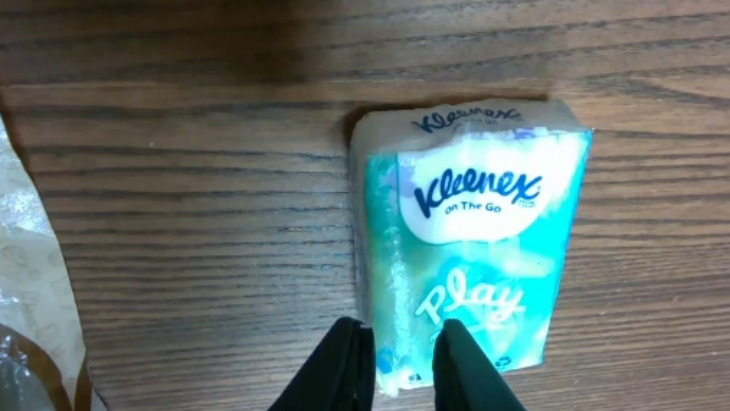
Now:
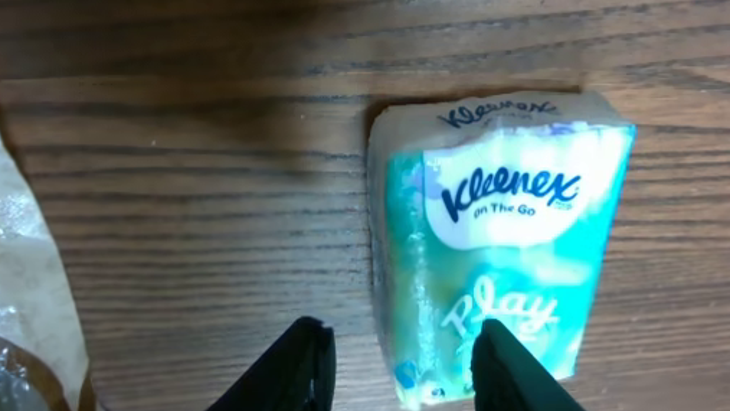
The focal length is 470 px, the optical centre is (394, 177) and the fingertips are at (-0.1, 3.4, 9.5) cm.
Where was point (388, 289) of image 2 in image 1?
[367, 280]
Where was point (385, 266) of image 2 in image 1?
[365, 259]
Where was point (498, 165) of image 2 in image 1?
[467, 166]
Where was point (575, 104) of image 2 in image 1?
[538, 111]
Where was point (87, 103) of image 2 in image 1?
[90, 106]
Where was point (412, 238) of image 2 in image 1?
[388, 232]
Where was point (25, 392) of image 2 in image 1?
[26, 379]
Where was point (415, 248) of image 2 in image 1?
[391, 242]
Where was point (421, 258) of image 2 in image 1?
[396, 251]
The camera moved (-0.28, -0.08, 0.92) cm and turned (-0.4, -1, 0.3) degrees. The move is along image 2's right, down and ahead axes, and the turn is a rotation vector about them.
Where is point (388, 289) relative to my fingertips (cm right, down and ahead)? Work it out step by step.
In image 1: (367, 280)
Lens distortion: small
Corrected for the turn = (367, 280) rotated by (0.4, 1, -0.3) degrees = (376, 277)
Parallax in x = 376 - 388 = -12 px
Pixels from centre = 376 - 394 = -18 px
Depth = (focal length * move right - pixels from centre * move ahead) / parallax = (470 * (-0.28) - (-18) * 0.92) / (-12) = (-131.6 - (-16.56)) / (-12) = -115.04 / (-12) = 9.6 cm
Right of the camera = (x - centre x) * depth / focal length = (388 - 394) * 9.6 / 470 = -0.1 cm
Down from the camera = (y - centre y) * depth / focal length = (289 - 177) * 9.6 / 470 = 2.3 cm
From the fingertips = (right, down, depth) - fingertips = (-0.1, 2.3, 9.6) - (-0.1, 3.4, 9.5) = (0.0, -1.1, 0.1) cm
Between the fingers? maybe
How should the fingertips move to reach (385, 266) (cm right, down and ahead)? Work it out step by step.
In image 1: (365, 259)
Lens distortion: small
Corrected for the turn = (365, 259) rotated by (0.4, 1, -0.3) degrees = (374, 256)
Parallax in x = 374 - 385 = -11 px
Pixels from centre = 374 - 394 = -20 px
Depth = (focal length * move right - pixels from centre * move ahead) / parallax = (470 * (-0.28) - (-20) * 0.92) / (-11) = (-131.6 - (-18.4)) / (-11) = -113.2 / (-11) = 10.3 cm
Right of the camera = (x - centre x) * depth / focal length = (385 - 394) * 10.3 / 470 = -0.2 cm
Down from the camera = (y - centre y) * depth / focal length = (266 - 177) * 10.3 / 470 = 2.0 cm
From the fingertips = (right, down, depth) - fingertips = (-0.2, 2.0, 10.3) - (-0.1, 3.4, 9.5) = (-0.1, -1.4, 0.8) cm
Between the fingers? maybe
